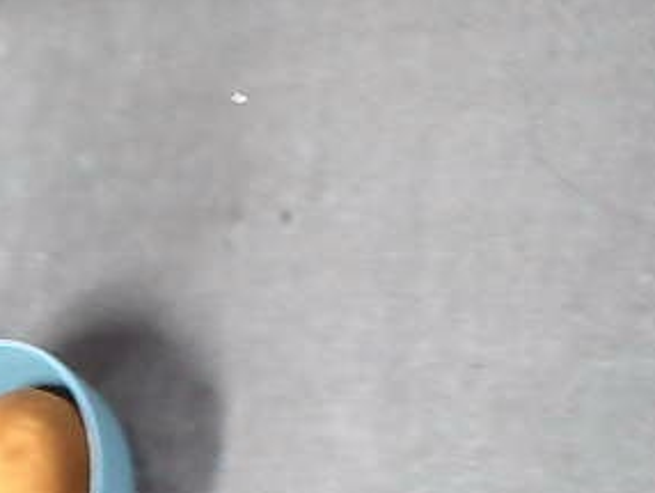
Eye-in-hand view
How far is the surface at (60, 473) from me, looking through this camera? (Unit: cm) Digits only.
37.4
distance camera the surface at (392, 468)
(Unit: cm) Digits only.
37.5
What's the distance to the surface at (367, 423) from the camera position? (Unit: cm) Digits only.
38.5
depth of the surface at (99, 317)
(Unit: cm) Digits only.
45.3
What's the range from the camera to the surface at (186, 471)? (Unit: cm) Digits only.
41.1
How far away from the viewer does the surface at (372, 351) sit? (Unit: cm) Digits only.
39.3
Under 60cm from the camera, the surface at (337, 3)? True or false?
True
